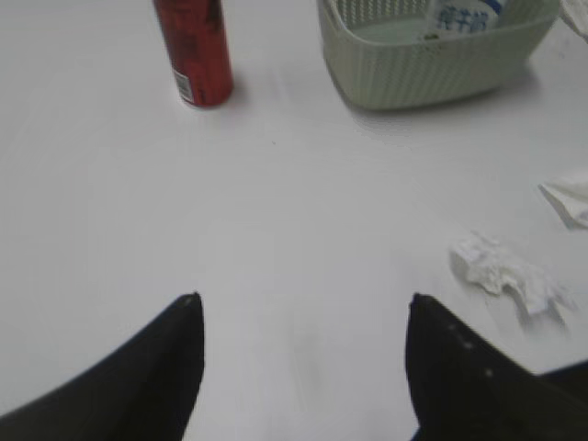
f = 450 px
range to the point at (530,414) (meters):
0.068
the basket near (432,69) range from camera (meters):
0.390
the point at (419,281) depth (from camera) (meters):
0.365
the point at (535,161) depth from viewpoint (meters):
0.427
